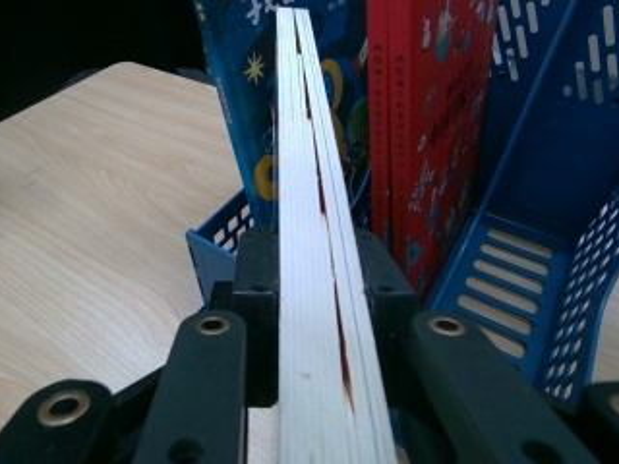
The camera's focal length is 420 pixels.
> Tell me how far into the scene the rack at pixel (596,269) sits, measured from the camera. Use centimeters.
roughly 31 cm
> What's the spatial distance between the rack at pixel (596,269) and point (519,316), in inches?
roughly 3 in
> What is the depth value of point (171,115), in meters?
roughly 0.58 m
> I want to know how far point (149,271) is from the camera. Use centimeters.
roughly 38 cm
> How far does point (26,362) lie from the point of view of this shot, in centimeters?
roughly 31 cm
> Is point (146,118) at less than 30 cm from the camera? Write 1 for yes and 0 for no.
0
